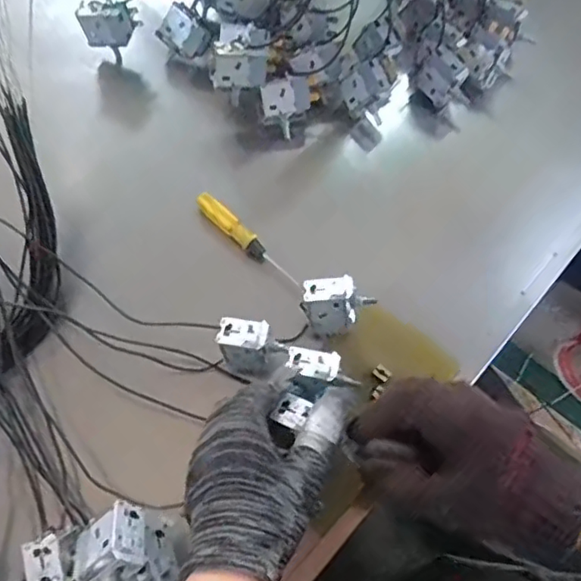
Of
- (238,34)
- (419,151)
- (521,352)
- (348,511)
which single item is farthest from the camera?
(521,352)

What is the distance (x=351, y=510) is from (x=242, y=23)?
17.52 inches

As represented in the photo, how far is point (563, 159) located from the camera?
1202 millimetres

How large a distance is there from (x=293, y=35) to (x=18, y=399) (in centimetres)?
40.9

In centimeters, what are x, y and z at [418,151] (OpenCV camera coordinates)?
(13.9, -15.1, 65.6)

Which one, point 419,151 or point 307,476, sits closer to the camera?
point 307,476

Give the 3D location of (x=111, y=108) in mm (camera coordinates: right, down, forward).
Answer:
(-176, -179, 600)

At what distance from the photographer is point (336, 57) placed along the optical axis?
57.8 centimetres

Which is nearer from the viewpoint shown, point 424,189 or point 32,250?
point 32,250

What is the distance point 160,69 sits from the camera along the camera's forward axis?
622 mm

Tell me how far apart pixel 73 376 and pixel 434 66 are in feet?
1.42

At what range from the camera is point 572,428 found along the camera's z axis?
1136 mm

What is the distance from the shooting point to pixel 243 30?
1.798ft

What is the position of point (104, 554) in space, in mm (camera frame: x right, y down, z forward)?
(-108, 154, 357)

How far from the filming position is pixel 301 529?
0.35m

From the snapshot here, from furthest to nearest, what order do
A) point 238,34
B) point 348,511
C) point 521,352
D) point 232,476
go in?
point 521,352 > point 238,34 > point 348,511 > point 232,476

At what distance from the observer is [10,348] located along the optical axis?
1.565ft

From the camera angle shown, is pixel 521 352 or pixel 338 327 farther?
pixel 521 352

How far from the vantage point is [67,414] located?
51.2 cm

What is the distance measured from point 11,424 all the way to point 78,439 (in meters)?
0.06

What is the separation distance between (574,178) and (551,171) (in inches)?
1.87

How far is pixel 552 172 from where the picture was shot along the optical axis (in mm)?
1248

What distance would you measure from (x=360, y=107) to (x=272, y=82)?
8.8 centimetres
